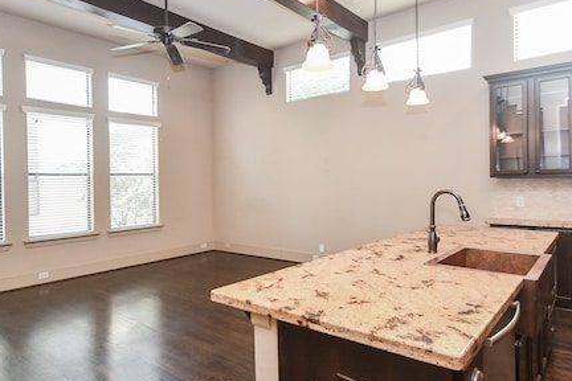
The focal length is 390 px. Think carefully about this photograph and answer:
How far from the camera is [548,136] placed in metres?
4.22

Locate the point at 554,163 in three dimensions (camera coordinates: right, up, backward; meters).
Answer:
(2.69, 0.28, -4.18)

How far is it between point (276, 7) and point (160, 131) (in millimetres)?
2978

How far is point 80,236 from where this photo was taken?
5.50 m

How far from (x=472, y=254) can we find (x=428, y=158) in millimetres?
2752

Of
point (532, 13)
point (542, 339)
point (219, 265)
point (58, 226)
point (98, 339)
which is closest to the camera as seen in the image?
point (542, 339)

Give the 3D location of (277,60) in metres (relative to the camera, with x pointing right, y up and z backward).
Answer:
(-0.16, 2.23, -6.63)

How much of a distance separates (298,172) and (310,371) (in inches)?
204

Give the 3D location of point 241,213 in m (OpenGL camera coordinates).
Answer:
(-0.84, -0.43, -7.23)

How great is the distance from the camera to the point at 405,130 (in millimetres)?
5331

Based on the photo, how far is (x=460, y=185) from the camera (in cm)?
496

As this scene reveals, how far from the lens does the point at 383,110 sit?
5516 millimetres

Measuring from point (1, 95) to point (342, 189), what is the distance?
477 centimetres

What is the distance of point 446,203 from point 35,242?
5407 mm

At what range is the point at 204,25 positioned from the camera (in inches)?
211

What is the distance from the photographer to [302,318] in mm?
1279

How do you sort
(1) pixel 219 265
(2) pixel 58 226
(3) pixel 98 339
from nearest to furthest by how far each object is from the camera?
(3) pixel 98 339
(2) pixel 58 226
(1) pixel 219 265

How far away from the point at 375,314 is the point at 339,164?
474 centimetres

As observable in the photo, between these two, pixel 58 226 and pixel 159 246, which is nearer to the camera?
pixel 58 226

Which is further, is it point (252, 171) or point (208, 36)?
point (252, 171)

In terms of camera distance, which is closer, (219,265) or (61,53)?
(61,53)

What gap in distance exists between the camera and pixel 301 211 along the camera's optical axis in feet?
21.1

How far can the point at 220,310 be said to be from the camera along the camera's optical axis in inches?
161
